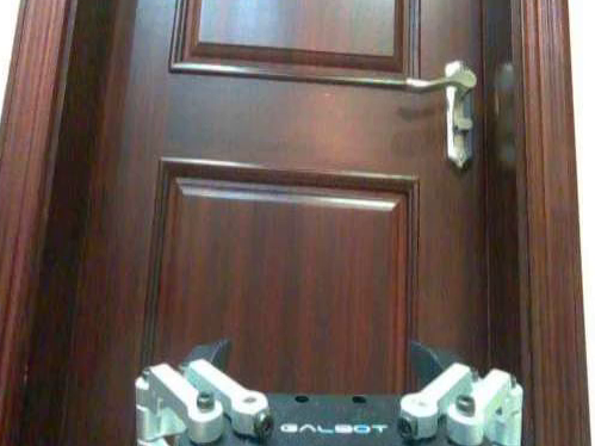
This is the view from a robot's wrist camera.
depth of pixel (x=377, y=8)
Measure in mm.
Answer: About 733 mm.
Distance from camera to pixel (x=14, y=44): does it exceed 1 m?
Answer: No.
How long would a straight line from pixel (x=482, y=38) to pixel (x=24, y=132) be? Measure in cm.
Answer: About 78.0 cm.
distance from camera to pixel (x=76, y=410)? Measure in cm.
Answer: About 63.0 cm.
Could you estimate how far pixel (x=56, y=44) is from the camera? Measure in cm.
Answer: About 60.4 cm.
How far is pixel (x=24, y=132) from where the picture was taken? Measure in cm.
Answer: About 58.3 cm.
